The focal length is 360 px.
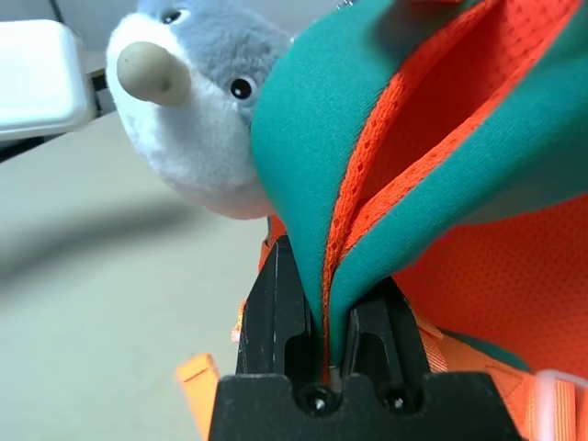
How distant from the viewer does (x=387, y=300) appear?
0.090 m

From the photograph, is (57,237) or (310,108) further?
(57,237)

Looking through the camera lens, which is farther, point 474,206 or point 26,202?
point 26,202

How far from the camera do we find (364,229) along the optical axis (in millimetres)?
84

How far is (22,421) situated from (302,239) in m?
0.286

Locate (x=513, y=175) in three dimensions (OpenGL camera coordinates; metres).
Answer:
(0.046, 0.009, -0.074)

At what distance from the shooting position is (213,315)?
1.045ft

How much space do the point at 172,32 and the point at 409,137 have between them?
8.4cm

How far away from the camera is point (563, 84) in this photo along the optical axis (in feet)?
0.227

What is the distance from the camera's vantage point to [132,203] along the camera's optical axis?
0.486 m

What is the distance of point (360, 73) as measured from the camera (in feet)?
0.278

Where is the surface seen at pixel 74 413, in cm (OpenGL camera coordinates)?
(-15.3, -13.9, -25.4)

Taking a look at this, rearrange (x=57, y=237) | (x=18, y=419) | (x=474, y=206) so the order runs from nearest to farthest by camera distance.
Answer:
(x=474, y=206) < (x=18, y=419) < (x=57, y=237)

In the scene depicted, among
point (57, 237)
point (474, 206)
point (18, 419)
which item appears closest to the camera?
point (474, 206)

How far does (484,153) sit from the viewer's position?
0.074 metres

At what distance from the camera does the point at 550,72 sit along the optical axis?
70 millimetres

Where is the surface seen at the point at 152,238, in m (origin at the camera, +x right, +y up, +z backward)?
(-0.159, -0.022, -0.420)

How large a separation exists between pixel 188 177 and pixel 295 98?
5.0cm

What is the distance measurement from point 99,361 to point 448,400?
302 mm

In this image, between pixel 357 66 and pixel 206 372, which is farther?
pixel 206 372

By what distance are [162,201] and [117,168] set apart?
157 mm

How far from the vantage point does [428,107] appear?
12.0cm

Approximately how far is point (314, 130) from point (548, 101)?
4.8 cm
